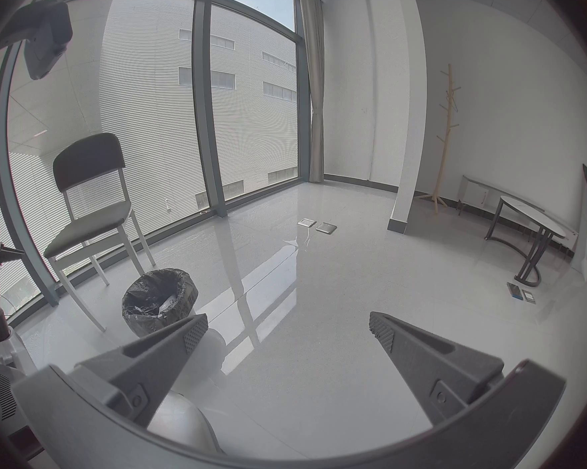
checking depth order, the surface at <166, 118> or the surface at <209, 291> nearer the camera?
surface at <209, 291>
Looking at this photo, what's the depth of the surface at <363, 194>? Give it in meters. Number only.
2.03
What's the range from the camera to the surface at <267, 209>? Give it in meters. Number only.
1.59
Tell me the distance from the camera to the surface at <202, 292>. Give it in meters. Number only.
0.74
Work out how far the surface at <363, 194> is from the surface at <209, 291>. Give it in meters. Number only.
1.95
Kindly provide the distance between the surface at <202, 292> and the surface at <166, 118>. Give it in meters. Number only.
1.25
Give me the range from the camera to the surface at <242, 181>. Give it in meters. Number only.
1.71
what depth is the surface at <386, 97> at
Give it in meters. Number only.
1.66
